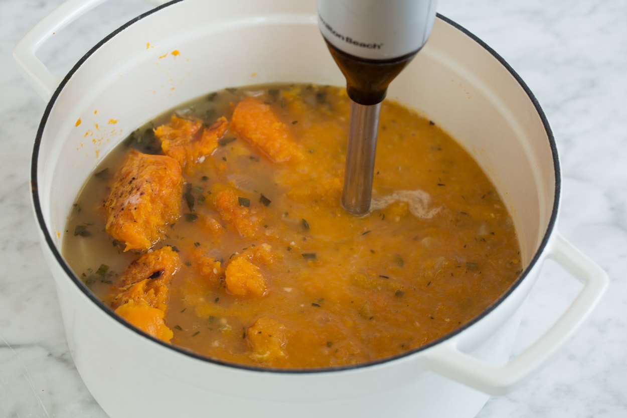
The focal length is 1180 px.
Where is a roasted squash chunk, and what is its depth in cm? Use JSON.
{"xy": [143, 200], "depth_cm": 61.7}
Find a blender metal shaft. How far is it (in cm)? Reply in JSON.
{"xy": [360, 158], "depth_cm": 61.7}
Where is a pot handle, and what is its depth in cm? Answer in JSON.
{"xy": [544, 344], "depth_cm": 50.5}
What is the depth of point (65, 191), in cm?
63.2
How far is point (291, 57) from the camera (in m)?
0.716
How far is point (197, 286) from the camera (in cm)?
60.0
